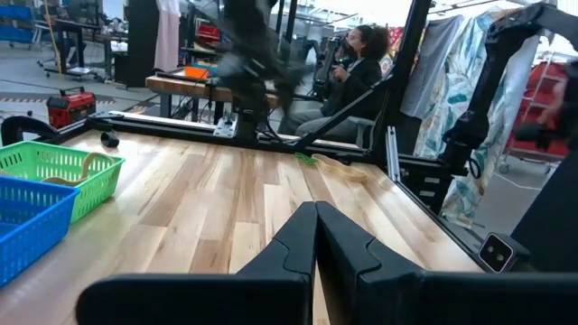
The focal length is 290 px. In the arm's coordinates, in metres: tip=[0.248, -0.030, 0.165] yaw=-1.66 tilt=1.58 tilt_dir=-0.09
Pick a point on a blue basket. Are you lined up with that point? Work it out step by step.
Blue basket: at (37, 203)
Going straight down, the gripper lands: below the image
Error right in the image ≈ -0.281 m
Error up in the image ≈ 0.200 m
Image right, in the arm's axes = (cos(yaw), sin(yaw)) = (cos(-1.66), sin(-1.66)) = (-0.089, -0.996)
Image up, in the arm's axes = (-sin(yaw), cos(yaw)) = (0.996, -0.089)
Move = error right * image right + error up * image up = -0.281 * (-0.089, -0.996) + 0.200 * (0.996, -0.089) = (0.224, 0.262) m
New position = tip + move = (0.248, -0.030) + (0.224, 0.262) = (0.472, 0.232) m
Distance to move = sqrt(0.224^2 + 0.262^2) = 0.345 m
Lined up (within 0.02 m)? 0.345 >= 0.02, so no
